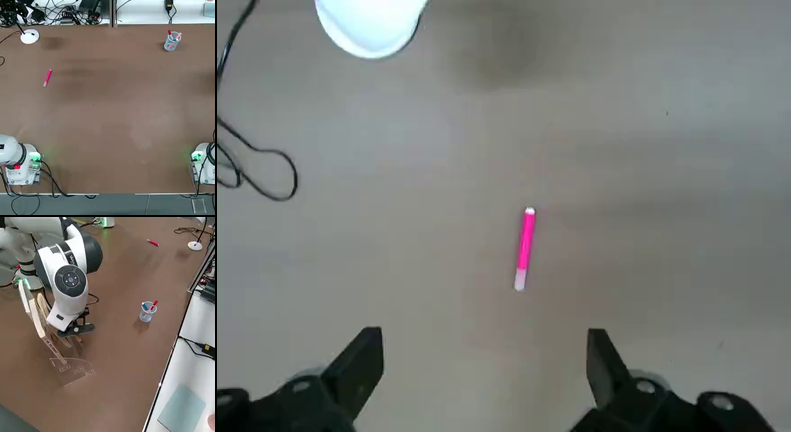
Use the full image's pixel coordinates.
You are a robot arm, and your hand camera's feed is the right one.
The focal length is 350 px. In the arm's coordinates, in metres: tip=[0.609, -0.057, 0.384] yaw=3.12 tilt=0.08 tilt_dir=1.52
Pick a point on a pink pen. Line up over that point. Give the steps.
Pink pen: pixel (524, 248)
Going straight down, the gripper lands at: (504, 203)
Offset right in the image ≈ 0.029 m
Offset up in the image ≈ -0.069 m
Image right, in the arm's axes = (cos(yaw), sin(yaw)) = (cos(3.12), sin(3.12)) = (-1.000, 0.022)
Image up, in the arm's axes = (-sin(yaw), cos(yaw)) = (-0.022, -1.000)
Move = offset right · image right + offset up · image up = 0.029 · (-1.000, 0.022) + (-0.069) · (-0.022, -1.000) = (-0.027, 0.070) m
Goal = tip + move = (0.609, -0.057) + (-0.027, 0.070) = (0.582, 0.013) m
Length of the move = √((-0.027)² + 0.070²) = 0.075 m
Lined up before the move (within 0.02 m)? 0.075 ≥ 0.02, so no
